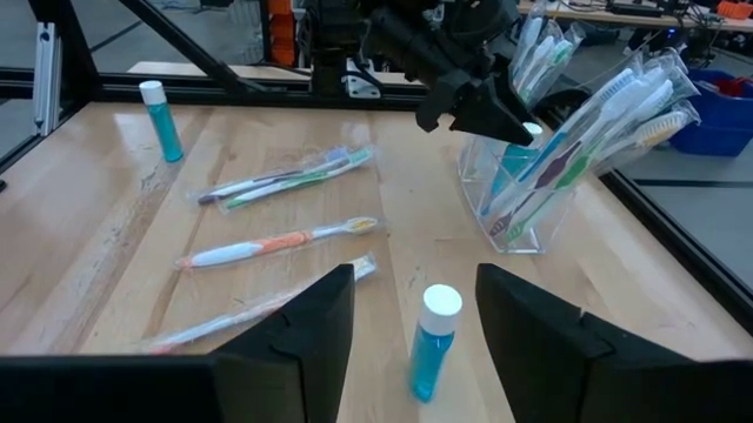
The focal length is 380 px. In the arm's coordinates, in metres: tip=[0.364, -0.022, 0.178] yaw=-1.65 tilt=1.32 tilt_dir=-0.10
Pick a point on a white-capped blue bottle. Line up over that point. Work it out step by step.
White-capped blue bottle: at (442, 300)
Where the gripper would land: below the image
Gap right in the image ≈ 0.031 m
Gap up in the image ≈ 0.070 m
Image right, in the arm's axes = (cos(yaw), sin(yaw)) = (cos(-1.65), sin(-1.65)) = (-0.079, -0.997)
Image up, in the arm's axes = (-sin(yaw), cos(yaw)) = (0.997, -0.079)
Move = gap right × image right + gap up × image up = 0.031 × (-0.079, -0.997) + 0.070 × (0.997, -0.079) = (0.067, -0.036) m
New position = tip + move = (0.364, -0.022) + (0.067, -0.036) = (0.431, -0.058) m
Distance to move = √(0.067² + (-0.036)²) = 0.076 m
Lined up before the move (within 0.02 m)? 0.076 ≥ 0.02, so no
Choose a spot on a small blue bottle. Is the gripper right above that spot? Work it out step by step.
Small blue bottle: at (150, 87)
Where the gripper would land: below the image
Gap right in the image ≈ -0.256 m
Gap up in the image ≈ 0.337 m
Image right, in the arm's axes = (cos(yaw), sin(yaw)) = (cos(-1.65), sin(-1.65)) = (-0.079, -0.997)
Image up, in the arm's axes = (-sin(yaw), cos(yaw)) = (0.997, -0.079)
Move = gap right × image right + gap up × image up = -0.256 × (-0.079, -0.997) + 0.337 × (0.997, -0.079) = (0.356, 0.229) m
New position = tip + move = (0.364, -0.022) + (0.356, 0.229) = (0.720, 0.207) m
Distance to move = √(0.356² + 0.229²) = 0.423 m
Lined up (within 0.02 m)? 0.423 ≥ 0.02, so no
